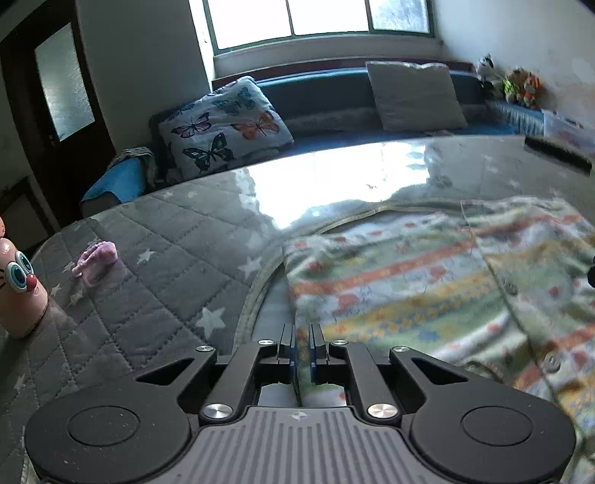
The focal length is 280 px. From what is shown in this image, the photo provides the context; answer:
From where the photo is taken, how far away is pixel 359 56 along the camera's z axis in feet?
6.443

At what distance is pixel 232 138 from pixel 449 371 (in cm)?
145.0

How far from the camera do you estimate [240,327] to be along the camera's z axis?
191 mm

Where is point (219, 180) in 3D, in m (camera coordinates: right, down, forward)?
(-0.119, -0.094, 0.415)

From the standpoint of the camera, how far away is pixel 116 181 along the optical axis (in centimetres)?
110.4

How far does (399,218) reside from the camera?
0.267m

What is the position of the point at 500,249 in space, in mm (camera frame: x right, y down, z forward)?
(182, 3, 206)

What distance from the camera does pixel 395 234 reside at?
247 millimetres

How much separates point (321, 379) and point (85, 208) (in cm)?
137.0

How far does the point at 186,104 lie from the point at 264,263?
5.647ft

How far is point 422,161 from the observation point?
36.8cm

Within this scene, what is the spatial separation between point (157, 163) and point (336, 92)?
1.142m

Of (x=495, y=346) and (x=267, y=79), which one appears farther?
(x=267, y=79)

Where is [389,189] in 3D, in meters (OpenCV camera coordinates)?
(0.108, -0.063, 0.315)

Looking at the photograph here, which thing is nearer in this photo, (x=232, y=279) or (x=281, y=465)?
(x=281, y=465)

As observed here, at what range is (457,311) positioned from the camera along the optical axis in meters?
0.169

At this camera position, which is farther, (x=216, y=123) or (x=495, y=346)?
(x=216, y=123)

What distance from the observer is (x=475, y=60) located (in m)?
1.663

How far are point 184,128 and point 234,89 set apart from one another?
0.354 metres

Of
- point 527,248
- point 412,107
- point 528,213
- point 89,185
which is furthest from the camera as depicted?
point 89,185

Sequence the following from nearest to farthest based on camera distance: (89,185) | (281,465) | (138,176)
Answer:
(281,465)
(138,176)
(89,185)

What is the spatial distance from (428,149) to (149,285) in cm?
43.3

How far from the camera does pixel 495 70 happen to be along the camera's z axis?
147.9 cm
